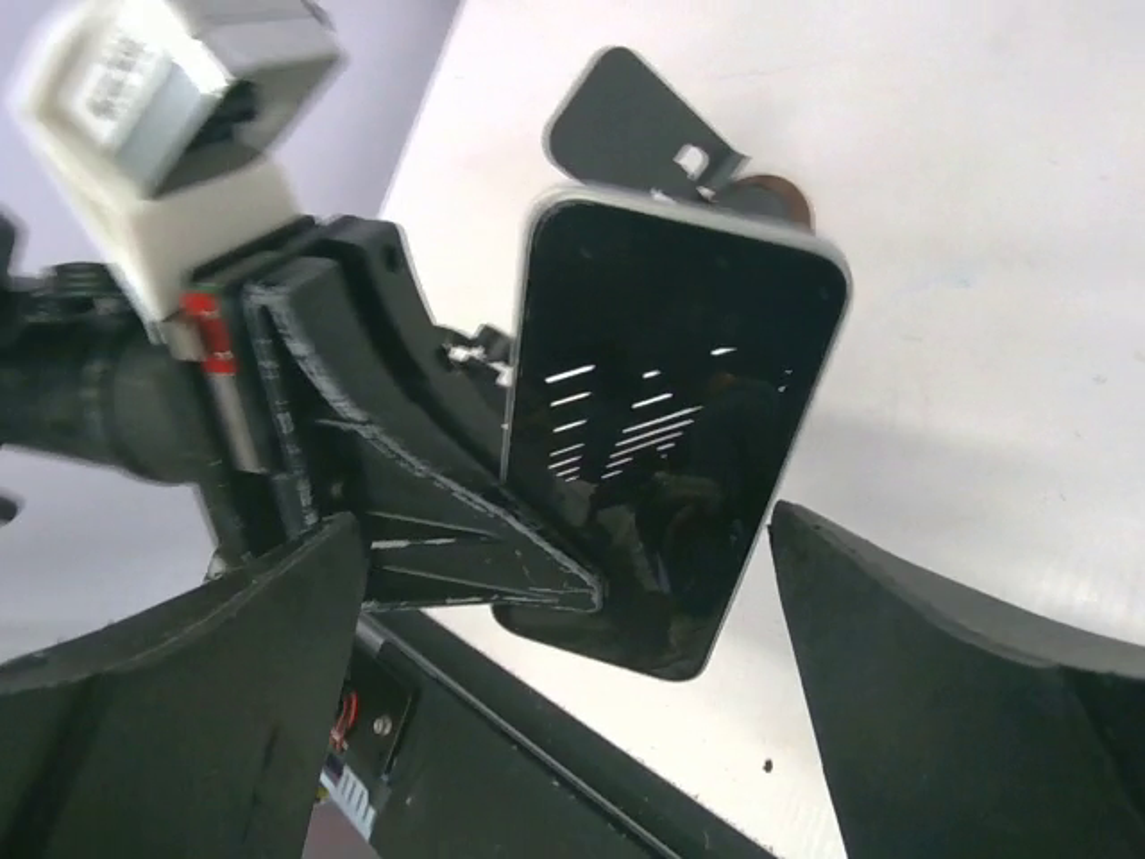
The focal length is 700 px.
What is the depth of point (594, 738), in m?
0.418
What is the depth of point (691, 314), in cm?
15.4
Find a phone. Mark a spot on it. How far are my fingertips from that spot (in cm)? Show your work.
Where the fingertips would meet: at (568, 521), depth ≈ 14.9 cm
Phone: at (677, 323), depth ≈ 15.7 cm
Ahead = object depth - fingertip depth = 15.7 - 14.9 = 0.8 cm
Right of the fingertips ≈ 2.4 cm
Down from the fingertips ≈ -4.4 cm
Total distance = √(ahead² + right² + down²) = √(0.8² + 2.4² + (-4.4)²) = 5.1 cm
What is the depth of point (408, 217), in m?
0.731
